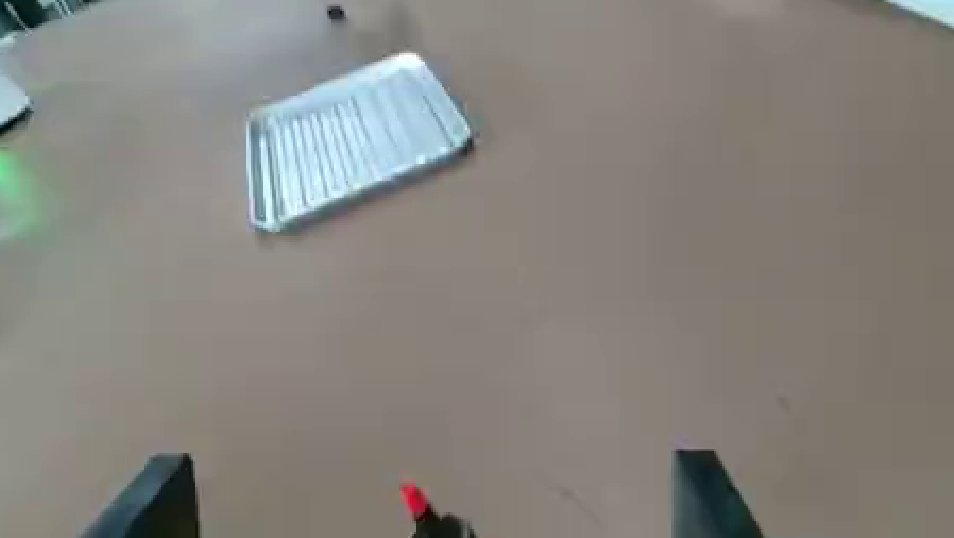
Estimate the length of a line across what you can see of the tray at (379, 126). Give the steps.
Physical span ~ 20.1 cm
Edges: (250, 179), (450, 96)
Apparent span = sqrt((450 - 250)**2 + (179 - 96)**2) = 217 px
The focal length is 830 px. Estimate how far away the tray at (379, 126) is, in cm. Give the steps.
Distance = focal length * physical span / apparent span = 830 * 20.1 / 217 = 76.9 cm
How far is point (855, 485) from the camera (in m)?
0.35
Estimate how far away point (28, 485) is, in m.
0.50
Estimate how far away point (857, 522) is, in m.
0.33
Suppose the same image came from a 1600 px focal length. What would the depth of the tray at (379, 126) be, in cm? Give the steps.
Distance = focal length * physical span / apparent span = 1600 * 20.1 / 217 = 148.2 cm
